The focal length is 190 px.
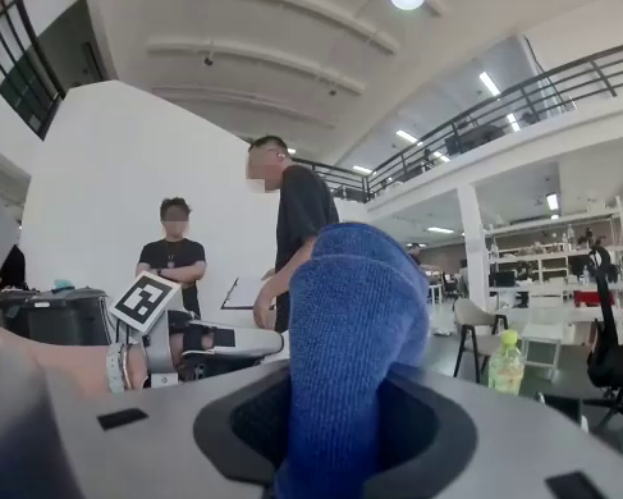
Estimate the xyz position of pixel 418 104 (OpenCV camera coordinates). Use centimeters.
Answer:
(287.1, -417.3, 426.0)

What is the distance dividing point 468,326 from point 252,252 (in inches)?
80.10

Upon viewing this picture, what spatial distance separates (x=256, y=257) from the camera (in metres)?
1.908

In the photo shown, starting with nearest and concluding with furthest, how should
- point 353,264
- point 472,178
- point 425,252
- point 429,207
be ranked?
point 353,264 < point 472,178 < point 429,207 < point 425,252

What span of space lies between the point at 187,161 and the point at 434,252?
7918 mm

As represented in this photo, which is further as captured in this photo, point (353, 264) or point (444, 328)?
point (444, 328)

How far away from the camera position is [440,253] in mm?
6520

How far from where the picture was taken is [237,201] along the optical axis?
6.311ft

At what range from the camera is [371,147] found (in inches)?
248.44

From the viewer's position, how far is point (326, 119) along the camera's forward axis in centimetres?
570.1

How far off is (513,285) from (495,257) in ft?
1.588

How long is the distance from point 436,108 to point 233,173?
590.9 cm

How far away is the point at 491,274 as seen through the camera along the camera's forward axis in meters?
2.118

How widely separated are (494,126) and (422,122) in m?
3.451

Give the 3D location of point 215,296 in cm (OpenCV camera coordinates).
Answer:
(-89.9, 42.0, 169.3)

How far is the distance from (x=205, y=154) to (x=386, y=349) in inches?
94.92

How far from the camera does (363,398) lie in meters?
0.072

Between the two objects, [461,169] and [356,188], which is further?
[356,188]

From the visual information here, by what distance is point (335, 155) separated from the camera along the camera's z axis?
241.65 inches

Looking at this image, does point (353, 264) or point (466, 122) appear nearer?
point (353, 264)

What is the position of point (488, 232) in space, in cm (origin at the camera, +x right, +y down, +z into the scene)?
(251.8, -30.1, 211.9)

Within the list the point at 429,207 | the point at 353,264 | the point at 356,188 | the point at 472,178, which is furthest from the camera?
the point at 356,188

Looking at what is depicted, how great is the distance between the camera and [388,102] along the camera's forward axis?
3894 mm
